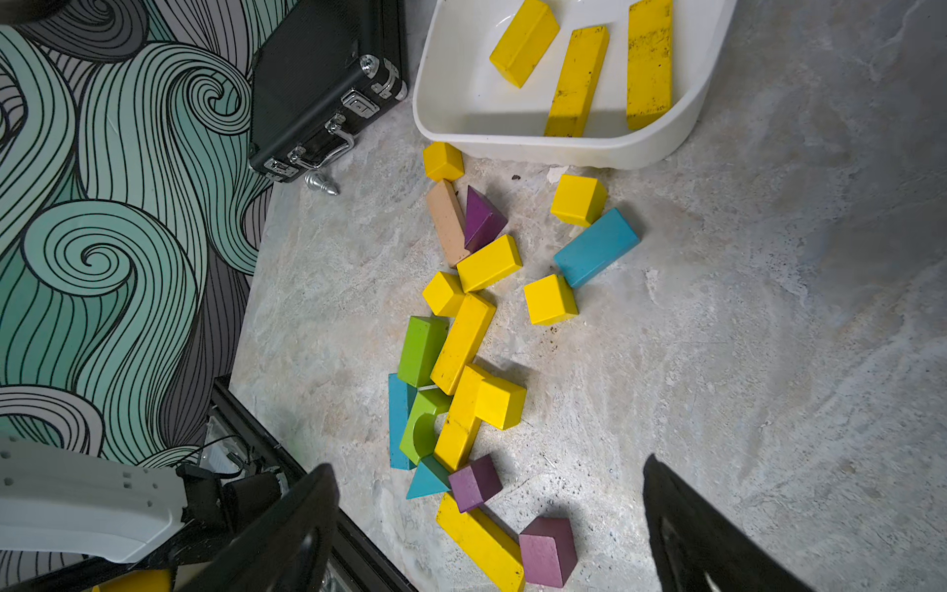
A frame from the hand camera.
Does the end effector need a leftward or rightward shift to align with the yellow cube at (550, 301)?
Pretty sure it's right.
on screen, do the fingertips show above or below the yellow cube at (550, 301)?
The fingertips appear below the yellow cube at (550, 301) in the photo.
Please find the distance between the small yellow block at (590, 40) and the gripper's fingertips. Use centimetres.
Looks like 32.4 centimetres.
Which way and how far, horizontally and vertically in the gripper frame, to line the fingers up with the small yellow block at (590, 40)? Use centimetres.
In the tool frame, pointing the fingers straight at the small yellow block at (590, 40) calls for a shift of 8.9 centimetres to the right and 14.0 centimetres up.
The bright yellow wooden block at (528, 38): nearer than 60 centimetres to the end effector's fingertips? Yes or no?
yes
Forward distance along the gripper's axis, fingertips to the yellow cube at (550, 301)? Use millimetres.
166 millimetres in the pointing direction.
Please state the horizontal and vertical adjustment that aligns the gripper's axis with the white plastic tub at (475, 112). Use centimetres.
In gripper coordinates, pointing the fingers straight at the white plastic tub at (475, 112) calls for a shift of 1.0 centimetres to the left and 9.0 centimetres up.
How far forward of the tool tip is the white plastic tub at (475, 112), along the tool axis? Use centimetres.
Approximately 33.7 centimetres.
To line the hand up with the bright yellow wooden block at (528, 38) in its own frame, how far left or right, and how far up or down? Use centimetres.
Move 3.9 centimetres to the right and 14.6 centimetres up.
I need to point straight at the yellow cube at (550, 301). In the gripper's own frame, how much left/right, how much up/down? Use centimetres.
The alignment correction needed for the yellow cube at (550, 301) in gripper coordinates is 5.2 centimetres to the right and 3.3 centimetres down.
